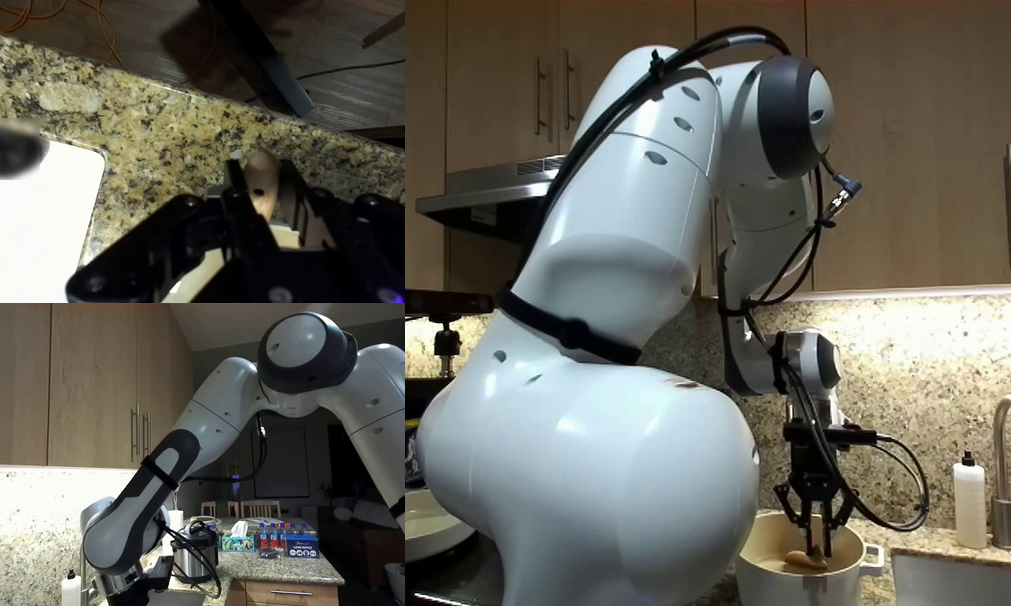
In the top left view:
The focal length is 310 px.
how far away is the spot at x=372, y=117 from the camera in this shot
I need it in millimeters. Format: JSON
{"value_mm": 1227}
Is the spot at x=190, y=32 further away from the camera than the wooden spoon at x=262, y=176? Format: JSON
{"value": true}
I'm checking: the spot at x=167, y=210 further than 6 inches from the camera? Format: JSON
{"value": false}
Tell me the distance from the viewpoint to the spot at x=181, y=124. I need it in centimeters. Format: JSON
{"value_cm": 33.2}
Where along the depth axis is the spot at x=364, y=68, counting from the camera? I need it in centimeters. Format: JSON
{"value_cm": 122.2}
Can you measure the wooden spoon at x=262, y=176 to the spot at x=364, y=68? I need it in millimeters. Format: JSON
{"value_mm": 1273}
